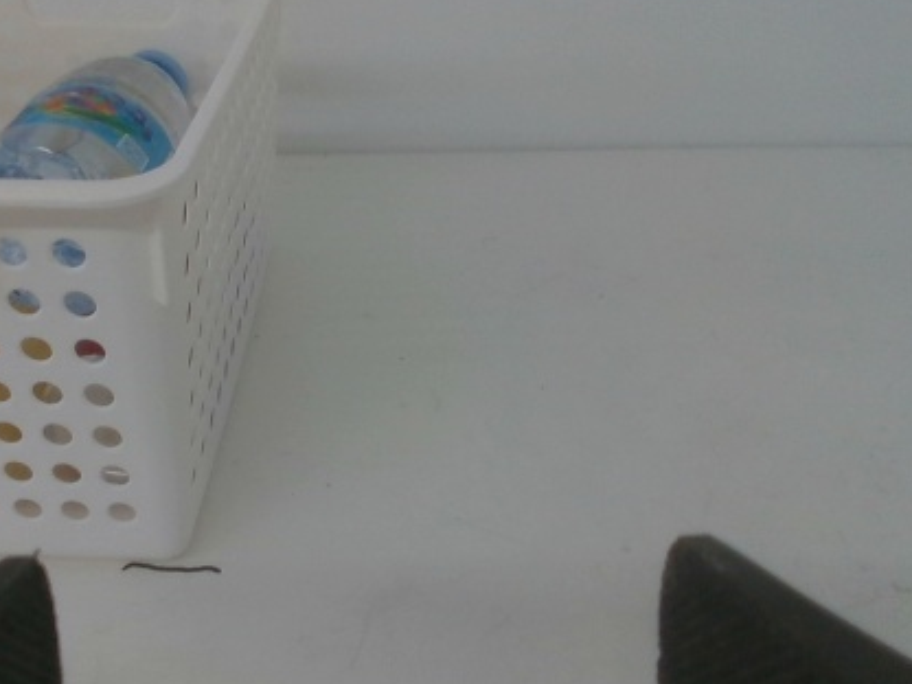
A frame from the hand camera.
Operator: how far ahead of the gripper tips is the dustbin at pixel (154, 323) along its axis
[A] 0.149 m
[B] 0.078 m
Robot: [A] 0.149 m
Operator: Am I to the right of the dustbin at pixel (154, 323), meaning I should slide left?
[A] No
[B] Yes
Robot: [B] Yes
